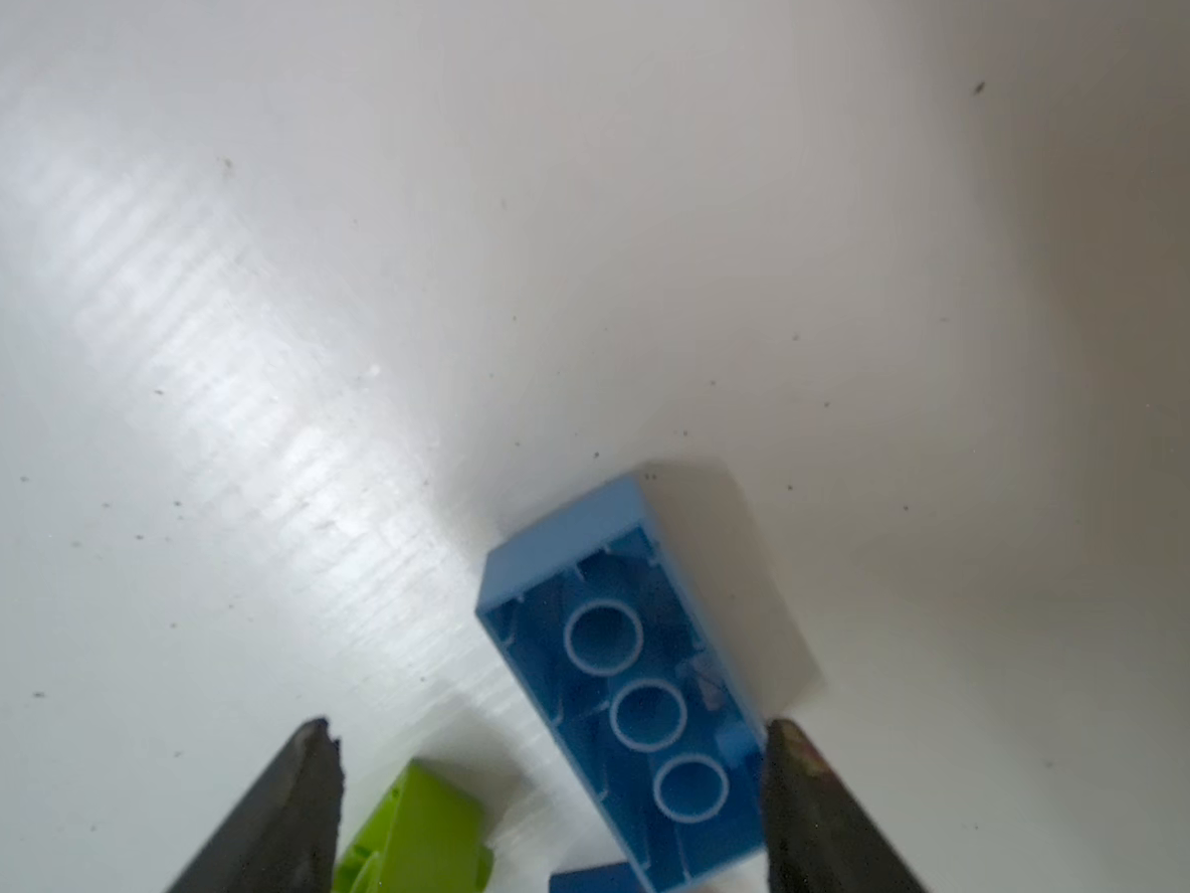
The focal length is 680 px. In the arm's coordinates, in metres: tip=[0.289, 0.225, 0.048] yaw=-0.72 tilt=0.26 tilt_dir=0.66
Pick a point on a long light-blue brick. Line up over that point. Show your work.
Long light-blue brick: at (624, 690)
Where the gripper would land: (544, 684)
Error right in the image ~ 0.013 m
Error up in the image ~ 0.000 m
Image right, in the arm's axes = (cos(yaw), sin(yaw)) = (cos(-0.72), sin(-0.72)) = (0.752, -0.659)
Image up, in the arm's axes = (-sin(yaw), cos(yaw)) = (0.659, 0.752)
Move = error right * image right + error up * image up = 0.013 * (0.752, -0.659) + 0.000 * (0.659, 0.752) = (0.010, -0.009) m
Goal = tip + move = (0.289, 0.225) + (0.010, -0.009) = (0.299, 0.216) m
Length of the move = sqrt(0.010**2 + (-0.009)**2) = 0.013 m
Lined up before the move (within 0.02 m)? 0.013 < 0.02, so yes
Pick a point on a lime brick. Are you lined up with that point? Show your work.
Lime brick: at (405, 889)
Where the gripper would land: (544, 684)
Error right in the image ~ -0.024 m
Error up in the image ~ -0.037 m
Image right, in the arm's axes = (cos(yaw), sin(yaw)) = (cos(-0.72), sin(-0.72)) = (0.752, -0.659)
Image up, in the arm's axes = (-sin(yaw), cos(yaw)) = (0.659, 0.752)
Move = error right * image right + error up * image up = -0.024 * (0.752, -0.659) + (-0.037) * (0.659, 0.752) = (-0.042, -0.012) m
Goal = tip + move = (0.289, 0.225) + (-0.042, -0.012) = (0.247, 0.213) m
Length of the move = sqrt((-0.042)**2 + (-0.012)**2) = 0.044 m
Lined up (within 0.02 m)? 0.044 >= 0.02, so no
